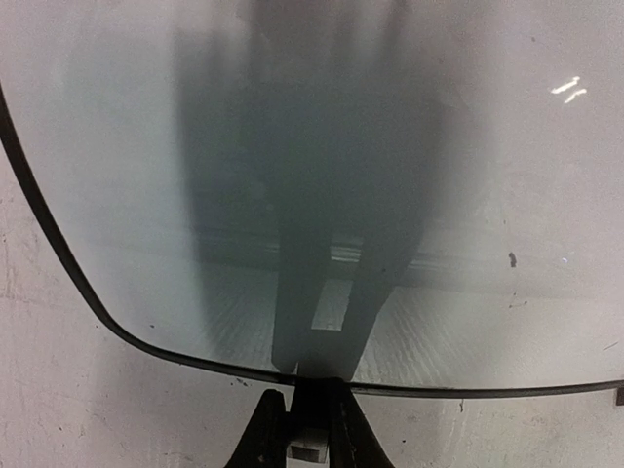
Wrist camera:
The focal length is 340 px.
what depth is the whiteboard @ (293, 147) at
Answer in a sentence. Its depth is about 4.3cm.
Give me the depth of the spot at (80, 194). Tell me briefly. Roughly 5.3cm from the viewpoint.
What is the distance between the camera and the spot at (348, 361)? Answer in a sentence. It's roughly 8.6cm from the lens.
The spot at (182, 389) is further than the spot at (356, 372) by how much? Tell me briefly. Around 2.8cm, I think.
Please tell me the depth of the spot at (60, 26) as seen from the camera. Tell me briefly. Approximately 3.2cm.
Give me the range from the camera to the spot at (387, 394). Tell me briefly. Close to 11.2cm.
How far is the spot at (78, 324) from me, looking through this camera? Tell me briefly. 12.7cm, roughly.
